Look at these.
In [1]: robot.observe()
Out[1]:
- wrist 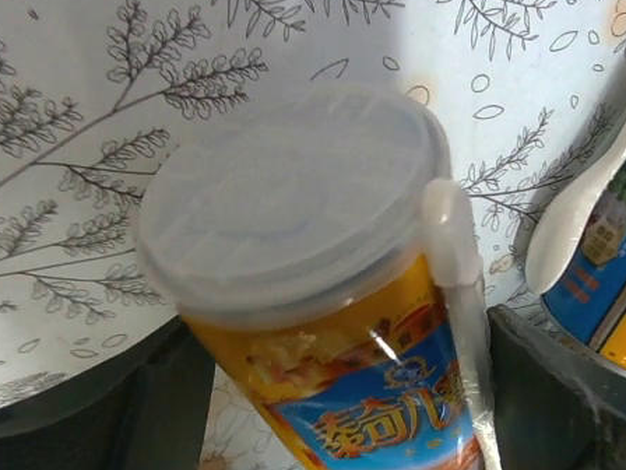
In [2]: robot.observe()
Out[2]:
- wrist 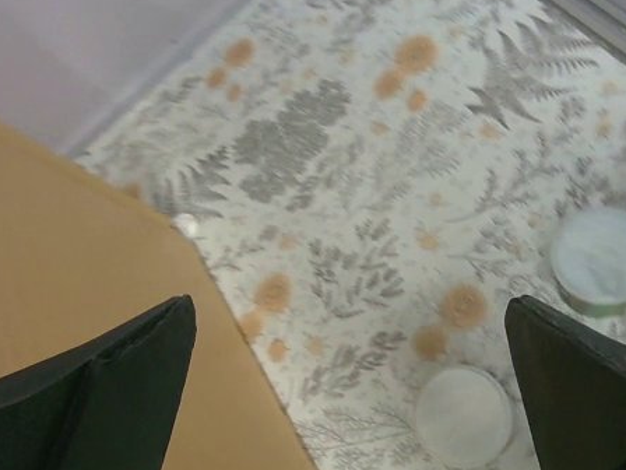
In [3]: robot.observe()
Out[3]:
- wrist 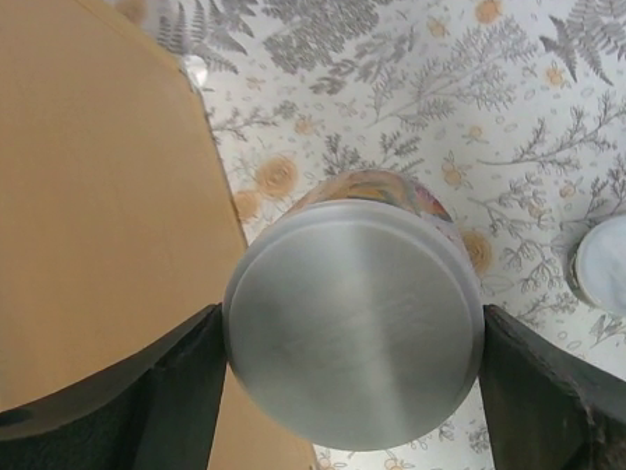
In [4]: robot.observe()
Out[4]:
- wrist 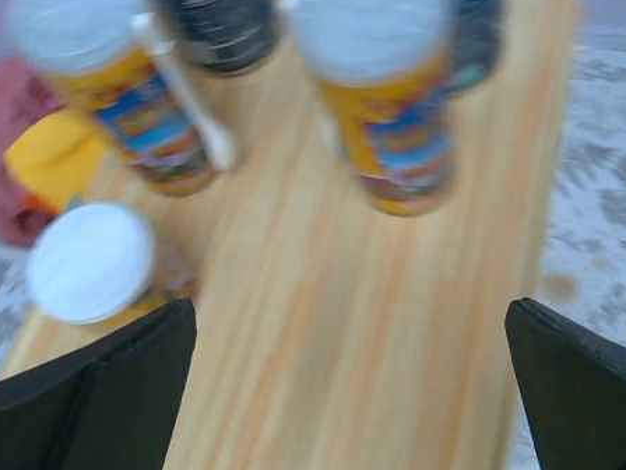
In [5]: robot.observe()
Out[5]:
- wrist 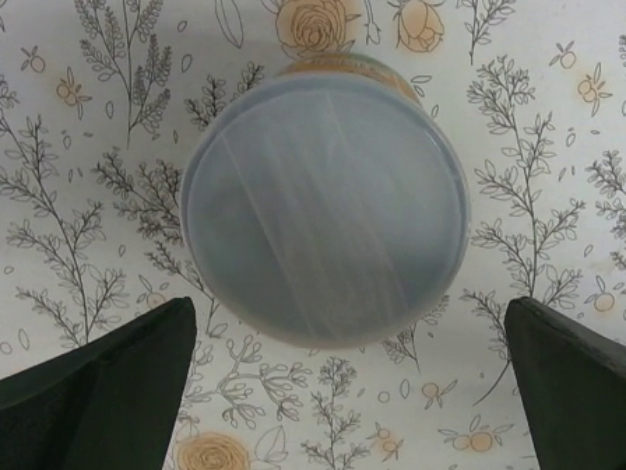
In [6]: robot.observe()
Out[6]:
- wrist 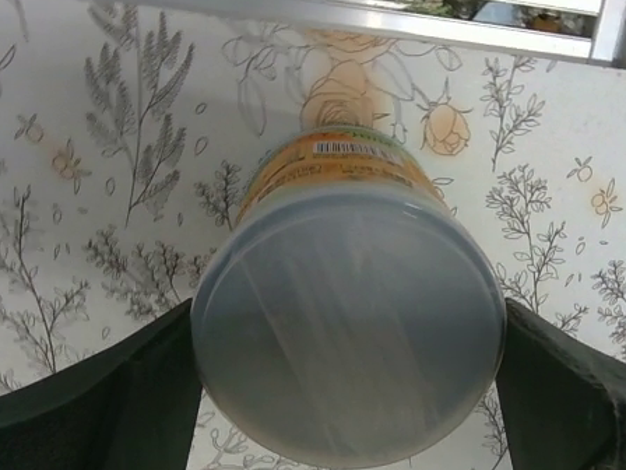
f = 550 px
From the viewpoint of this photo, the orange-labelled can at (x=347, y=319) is 12.2 centimetres away.
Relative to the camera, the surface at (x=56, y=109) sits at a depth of 19.7 centimetres.
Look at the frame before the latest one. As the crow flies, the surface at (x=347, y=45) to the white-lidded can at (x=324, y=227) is 9.6 centimetres.
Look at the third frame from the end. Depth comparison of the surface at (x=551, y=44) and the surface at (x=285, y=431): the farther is the surface at (x=551, y=44).
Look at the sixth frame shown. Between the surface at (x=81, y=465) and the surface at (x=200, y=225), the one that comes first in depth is the surface at (x=81, y=465).
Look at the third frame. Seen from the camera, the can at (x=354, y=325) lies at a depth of 13.2 centimetres.
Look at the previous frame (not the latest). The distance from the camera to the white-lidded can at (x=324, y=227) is 13.9 centimetres.
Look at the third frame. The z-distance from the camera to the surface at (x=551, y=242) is 42.8 centimetres.
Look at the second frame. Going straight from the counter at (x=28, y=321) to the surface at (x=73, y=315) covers 3.7 centimetres.
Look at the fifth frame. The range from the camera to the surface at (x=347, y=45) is 20.5 centimetres.
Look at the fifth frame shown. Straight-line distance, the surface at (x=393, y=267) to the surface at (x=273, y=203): 3.5 centimetres.
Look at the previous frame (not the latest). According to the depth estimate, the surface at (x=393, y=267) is 14.2 centimetres from the camera.
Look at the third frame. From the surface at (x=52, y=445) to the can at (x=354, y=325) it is 8.0 centimetres.
